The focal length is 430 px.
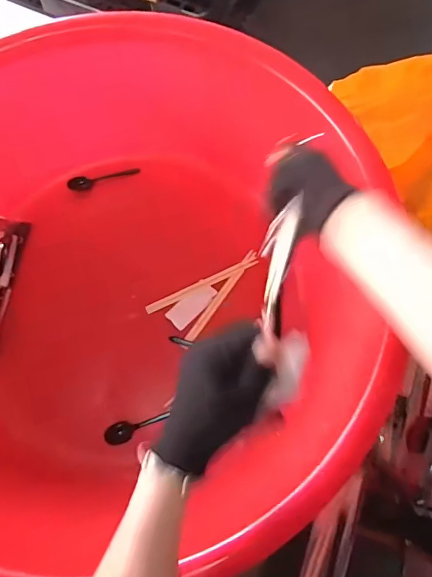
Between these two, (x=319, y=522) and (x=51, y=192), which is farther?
(x=51, y=192)

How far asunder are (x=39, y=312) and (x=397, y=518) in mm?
636

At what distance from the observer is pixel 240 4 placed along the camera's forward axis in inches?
72.40

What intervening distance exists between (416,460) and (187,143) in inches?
25.80

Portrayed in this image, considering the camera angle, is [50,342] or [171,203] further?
[171,203]

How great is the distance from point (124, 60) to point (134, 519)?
0.692m

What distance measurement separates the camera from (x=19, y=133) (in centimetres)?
69.2

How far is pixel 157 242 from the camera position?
819 mm

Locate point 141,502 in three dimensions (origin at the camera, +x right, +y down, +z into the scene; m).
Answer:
(-0.056, 0.158, 0.330)

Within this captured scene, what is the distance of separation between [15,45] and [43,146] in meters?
0.153

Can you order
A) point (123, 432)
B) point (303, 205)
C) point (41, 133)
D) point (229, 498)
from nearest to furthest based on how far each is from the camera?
point (303, 205)
point (229, 498)
point (123, 432)
point (41, 133)

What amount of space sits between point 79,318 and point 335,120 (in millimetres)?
509

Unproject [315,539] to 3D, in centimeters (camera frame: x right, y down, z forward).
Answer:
(11.9, 30.2, 54.2)

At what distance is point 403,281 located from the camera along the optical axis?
33.4 centimetres

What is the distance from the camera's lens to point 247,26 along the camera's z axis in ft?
5.657

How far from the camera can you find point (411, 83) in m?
0.614

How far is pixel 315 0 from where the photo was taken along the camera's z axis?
7.547ft

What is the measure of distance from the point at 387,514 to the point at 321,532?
18.8 cm

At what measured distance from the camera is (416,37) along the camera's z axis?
216.4 cm

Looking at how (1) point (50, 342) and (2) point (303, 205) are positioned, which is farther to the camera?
(1) point (50, 342)

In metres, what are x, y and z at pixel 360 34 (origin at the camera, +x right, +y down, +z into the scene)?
(0.786, -1.386, 2.317)

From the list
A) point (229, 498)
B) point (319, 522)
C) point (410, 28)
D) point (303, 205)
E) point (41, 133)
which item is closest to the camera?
point (303, 205)

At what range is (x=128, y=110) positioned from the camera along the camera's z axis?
76.4cm
